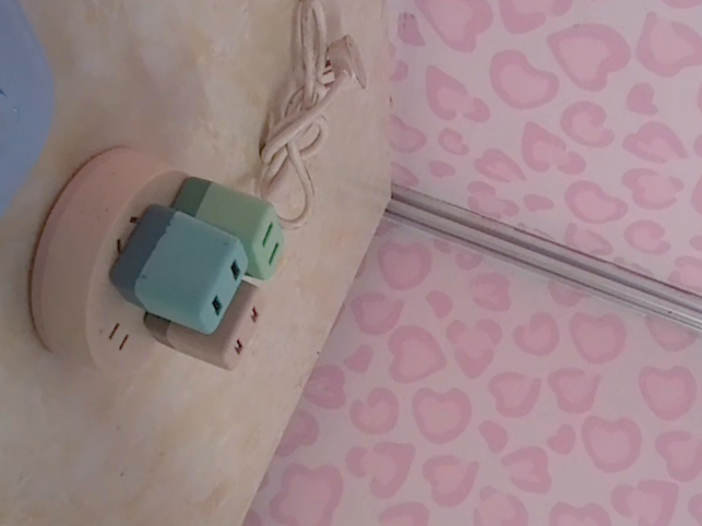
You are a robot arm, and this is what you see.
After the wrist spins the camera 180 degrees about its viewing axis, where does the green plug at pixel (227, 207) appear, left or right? right
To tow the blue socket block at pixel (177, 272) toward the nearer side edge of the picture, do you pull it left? yes
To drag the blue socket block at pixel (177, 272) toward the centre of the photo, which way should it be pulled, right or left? right
